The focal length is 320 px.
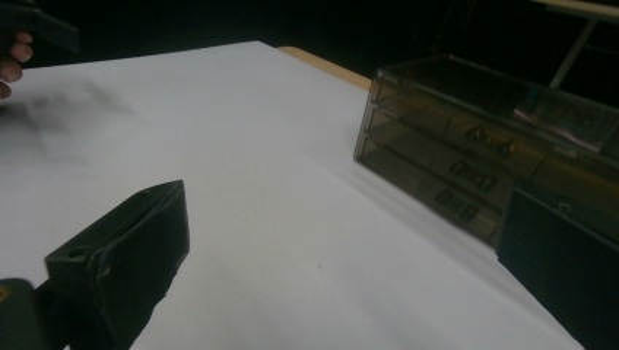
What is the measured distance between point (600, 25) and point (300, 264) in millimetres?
1687

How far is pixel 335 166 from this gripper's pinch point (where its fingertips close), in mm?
229

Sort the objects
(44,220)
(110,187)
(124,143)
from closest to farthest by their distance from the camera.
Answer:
(44,220) < (110,187) < (124,143)

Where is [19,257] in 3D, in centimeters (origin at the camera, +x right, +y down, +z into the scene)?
(-19.7, 5.7, 21.5)

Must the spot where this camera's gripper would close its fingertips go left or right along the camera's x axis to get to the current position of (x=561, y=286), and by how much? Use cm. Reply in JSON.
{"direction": "right", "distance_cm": 4.8}

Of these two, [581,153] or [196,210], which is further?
[196,210]

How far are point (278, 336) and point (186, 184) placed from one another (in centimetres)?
16.5

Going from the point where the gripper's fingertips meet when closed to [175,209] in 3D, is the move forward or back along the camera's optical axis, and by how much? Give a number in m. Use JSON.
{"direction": "back", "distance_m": 0.034}

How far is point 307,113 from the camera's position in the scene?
435 millimetres

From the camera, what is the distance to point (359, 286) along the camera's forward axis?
22.6 cm

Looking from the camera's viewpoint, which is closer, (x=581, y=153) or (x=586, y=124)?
(x=581, y=153)

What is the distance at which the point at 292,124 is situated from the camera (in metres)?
0.403

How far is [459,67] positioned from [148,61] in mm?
471

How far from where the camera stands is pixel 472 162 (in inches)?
10.11

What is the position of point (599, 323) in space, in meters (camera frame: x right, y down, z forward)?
(0.058, 0.030, 0.063)

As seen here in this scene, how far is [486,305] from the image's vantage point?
0.736ft

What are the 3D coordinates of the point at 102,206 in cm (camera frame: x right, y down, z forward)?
(-17.0, 2.6, 26.0)

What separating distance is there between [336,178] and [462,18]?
1586mm

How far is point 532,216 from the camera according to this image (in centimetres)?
7.7

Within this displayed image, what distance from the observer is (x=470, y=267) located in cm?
25.0

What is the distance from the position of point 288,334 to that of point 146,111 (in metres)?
0.326

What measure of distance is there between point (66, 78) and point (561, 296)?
56.6cm

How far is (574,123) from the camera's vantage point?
0.304 metres

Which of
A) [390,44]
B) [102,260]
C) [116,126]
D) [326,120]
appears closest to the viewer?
[102,260]

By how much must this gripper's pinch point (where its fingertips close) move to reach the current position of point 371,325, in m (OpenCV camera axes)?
(0.031, 0.091, 0.092)

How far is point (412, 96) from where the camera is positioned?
10.92 inches

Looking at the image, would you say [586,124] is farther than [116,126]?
No
